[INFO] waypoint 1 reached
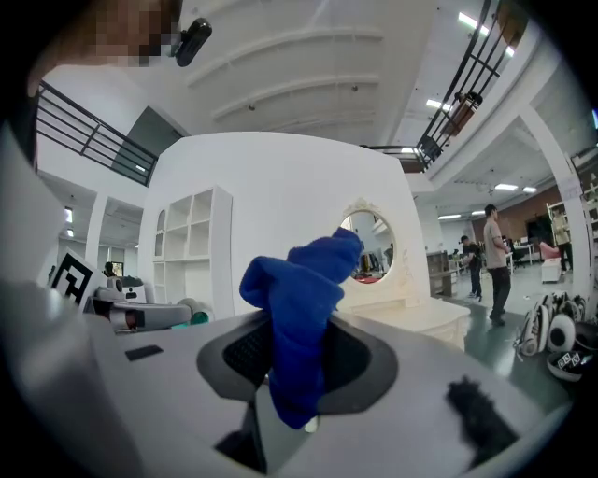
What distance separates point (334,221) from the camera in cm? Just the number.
111.0
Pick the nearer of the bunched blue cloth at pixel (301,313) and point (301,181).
bunched blue cloth at pixel (301,313)
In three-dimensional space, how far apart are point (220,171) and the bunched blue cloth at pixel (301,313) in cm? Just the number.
189.0
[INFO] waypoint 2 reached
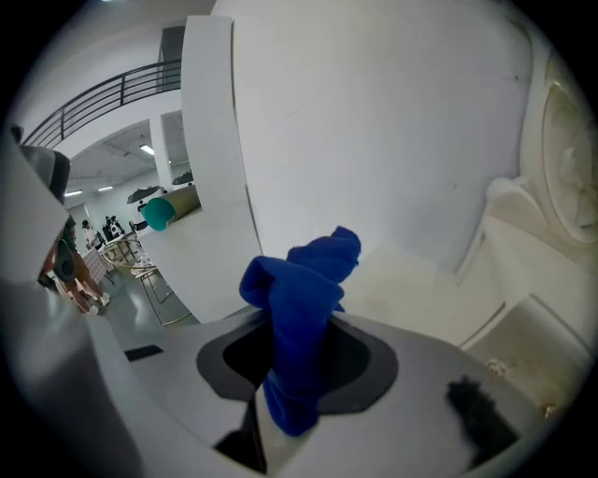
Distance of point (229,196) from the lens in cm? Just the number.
66.2
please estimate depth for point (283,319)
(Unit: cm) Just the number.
7.6
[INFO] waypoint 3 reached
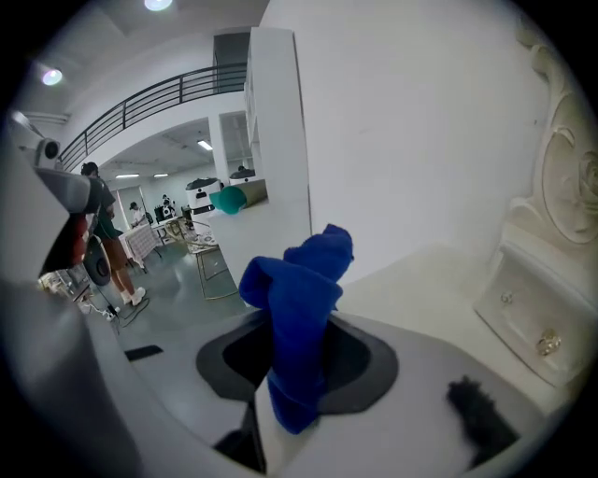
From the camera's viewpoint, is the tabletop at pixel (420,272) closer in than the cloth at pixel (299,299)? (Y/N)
N
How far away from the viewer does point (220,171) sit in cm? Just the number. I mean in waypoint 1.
145.2
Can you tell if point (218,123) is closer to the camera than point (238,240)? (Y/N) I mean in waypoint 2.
Y
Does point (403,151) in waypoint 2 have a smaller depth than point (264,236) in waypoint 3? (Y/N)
Y
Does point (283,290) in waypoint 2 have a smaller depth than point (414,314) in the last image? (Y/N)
Y
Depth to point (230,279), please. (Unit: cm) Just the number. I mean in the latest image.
145.0
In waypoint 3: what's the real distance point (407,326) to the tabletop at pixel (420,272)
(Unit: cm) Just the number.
10.2
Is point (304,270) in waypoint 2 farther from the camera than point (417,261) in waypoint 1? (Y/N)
N
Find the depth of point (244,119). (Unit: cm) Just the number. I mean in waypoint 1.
370.7
